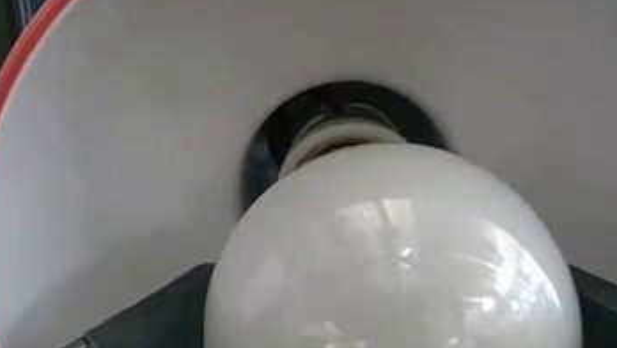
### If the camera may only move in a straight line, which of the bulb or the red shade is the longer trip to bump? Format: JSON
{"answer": "the red shade"}

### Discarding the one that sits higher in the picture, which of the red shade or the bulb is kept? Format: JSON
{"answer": "the bulb"}

